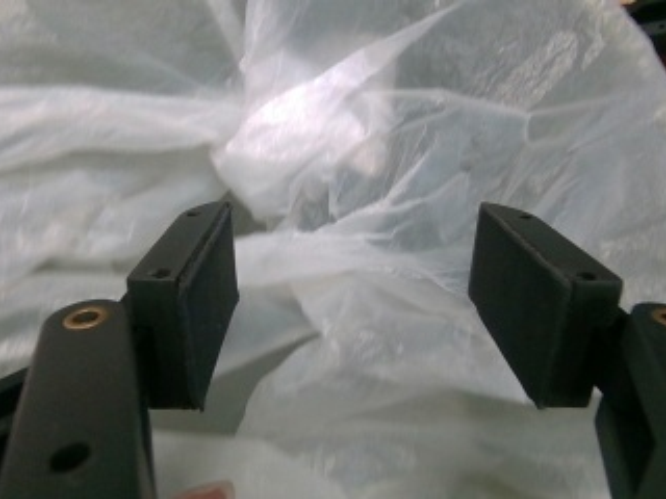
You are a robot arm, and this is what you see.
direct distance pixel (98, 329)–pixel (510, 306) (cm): 7.8
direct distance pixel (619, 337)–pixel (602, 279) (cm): 1.0
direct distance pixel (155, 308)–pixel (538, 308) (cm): 6.9
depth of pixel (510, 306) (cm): 9.5
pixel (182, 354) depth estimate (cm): 7.8
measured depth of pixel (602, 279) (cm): 7.6
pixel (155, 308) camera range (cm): 7.6
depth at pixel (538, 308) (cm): 8.5
